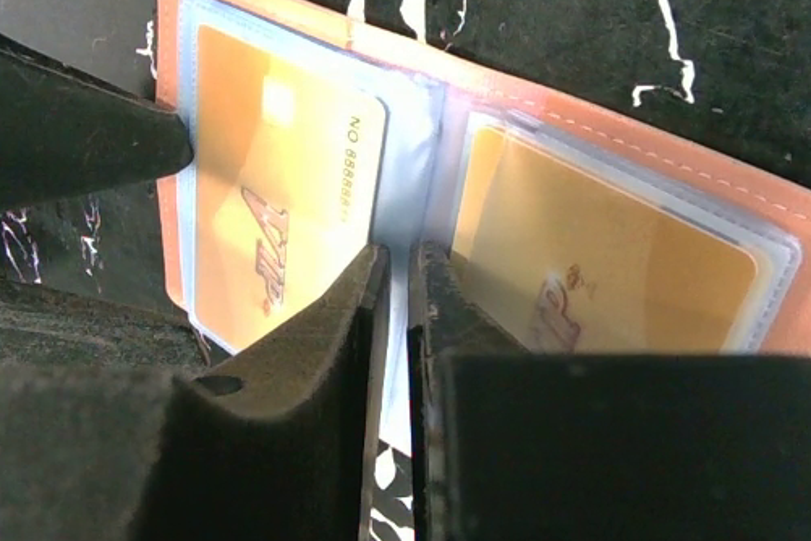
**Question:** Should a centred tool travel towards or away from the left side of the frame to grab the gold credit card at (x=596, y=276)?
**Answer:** Away from.

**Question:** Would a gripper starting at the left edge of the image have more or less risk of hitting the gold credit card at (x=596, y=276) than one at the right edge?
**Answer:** Less.

